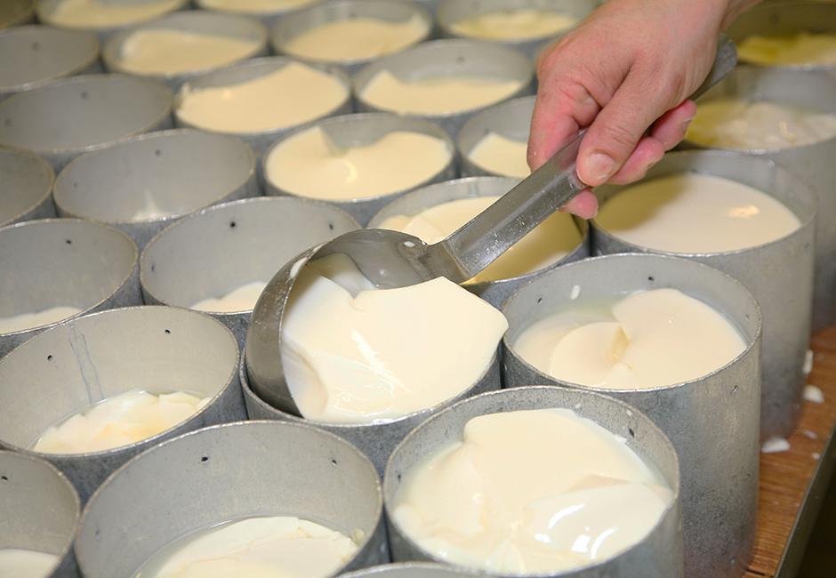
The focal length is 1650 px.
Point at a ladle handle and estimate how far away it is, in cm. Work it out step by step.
Location: (537, 197)
Opposite edges: (433, 259), (735, 48)
Span in the image = √((735 − 433)² + (259 − 48)²) = 368 px
Actual span ≈ 18.2 cm
Depth = focal length × actual span / span in the image = 1650 × 18.2 / 368 = 81.6 cm
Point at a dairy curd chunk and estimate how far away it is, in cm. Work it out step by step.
Location: (529, 494)
Opposite edges: (396, 502), (668, 489)
Span in the image = √((668 − 396)² + (502 − 489)²) = 272 px
Actual span ≈ 11.4 cm
Depth = focal length × actual span / span in the image = 1650 × 11.4 / 272 = 69.2 cm
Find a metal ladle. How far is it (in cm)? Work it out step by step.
Location: (423, 256)
Opposite edges: (249, 352), (736, 60)
Span in the image = √((736 − 249)² + (352 − 60)²) = 568 px
Actual span ≈ 27.9 cm
Depth = focal length × actual span / span in the image = 1650 × 27.9 / 568 = 81.0 cm
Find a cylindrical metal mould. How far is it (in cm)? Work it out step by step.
Location: (757, 271)
Opposite edges: (709, 151), (797, 421)
Span in the image = √((797 − 709)² + (421 − 151)²) = 284 px
Actual span ≈ 14.6 cm
Depth = focal length × actual span / span in the image = 1650 × 14.6 / 284 = 84.8 cm
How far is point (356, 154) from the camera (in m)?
0.997
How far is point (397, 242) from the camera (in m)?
0.816
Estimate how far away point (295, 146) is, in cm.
100.1
